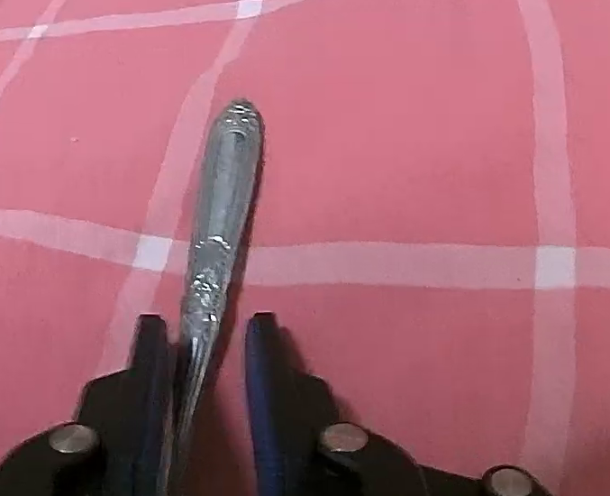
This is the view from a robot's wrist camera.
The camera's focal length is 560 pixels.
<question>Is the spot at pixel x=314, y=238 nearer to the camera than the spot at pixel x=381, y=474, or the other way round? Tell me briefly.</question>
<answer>Closer: the spot at pixel x=381, y=474</answer>
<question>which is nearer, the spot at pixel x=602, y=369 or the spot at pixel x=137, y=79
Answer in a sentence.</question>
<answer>The nearer one is the spot at pixel x=602, y=369.</answer>
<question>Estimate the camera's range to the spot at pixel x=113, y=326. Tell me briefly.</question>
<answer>Looks like 13.1 centimeters.</answer>
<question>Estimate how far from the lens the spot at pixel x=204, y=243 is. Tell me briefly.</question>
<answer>Approximately 13.2 centimeters.</answer>
